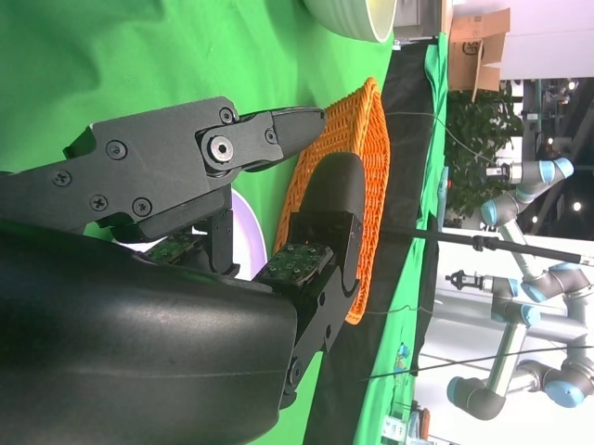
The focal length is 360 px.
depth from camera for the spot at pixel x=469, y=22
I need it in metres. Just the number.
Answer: 2.29
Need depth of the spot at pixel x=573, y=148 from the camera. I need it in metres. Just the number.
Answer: 5.72
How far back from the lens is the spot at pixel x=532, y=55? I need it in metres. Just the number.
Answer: 2.48
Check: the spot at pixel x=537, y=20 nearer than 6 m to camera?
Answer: yep
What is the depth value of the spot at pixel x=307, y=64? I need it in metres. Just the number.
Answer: 0.46
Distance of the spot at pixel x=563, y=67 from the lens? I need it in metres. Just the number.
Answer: 2.50
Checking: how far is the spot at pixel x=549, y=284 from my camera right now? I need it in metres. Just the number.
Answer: 1.62
